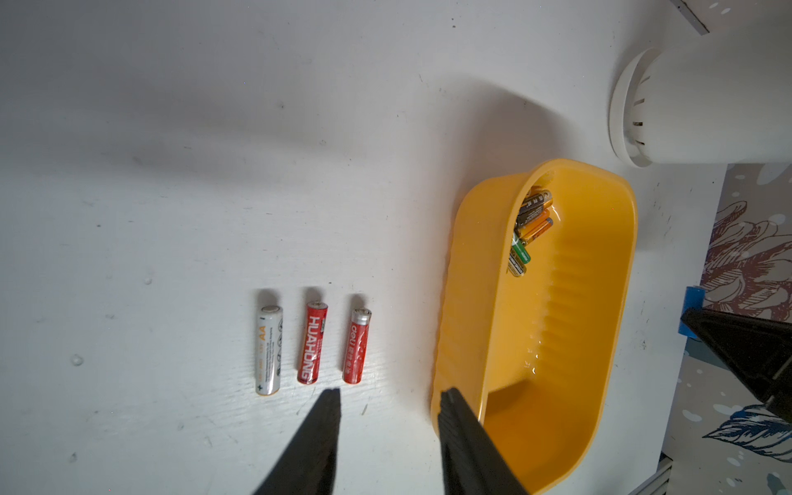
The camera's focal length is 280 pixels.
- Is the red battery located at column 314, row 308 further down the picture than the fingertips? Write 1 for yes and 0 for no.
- 0
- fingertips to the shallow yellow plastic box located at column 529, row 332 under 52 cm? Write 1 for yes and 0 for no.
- 1
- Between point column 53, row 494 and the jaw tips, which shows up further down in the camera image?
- Point column 53, row 494
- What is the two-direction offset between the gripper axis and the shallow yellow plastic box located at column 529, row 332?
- 14.1 cm to the right, 11.9 cm down
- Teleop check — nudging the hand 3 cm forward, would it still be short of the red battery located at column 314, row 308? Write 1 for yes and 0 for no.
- 1
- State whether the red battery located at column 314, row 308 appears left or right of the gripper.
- Left
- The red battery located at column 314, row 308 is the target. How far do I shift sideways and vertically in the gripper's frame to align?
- 4.8 cm to the left, 2.4 cm down
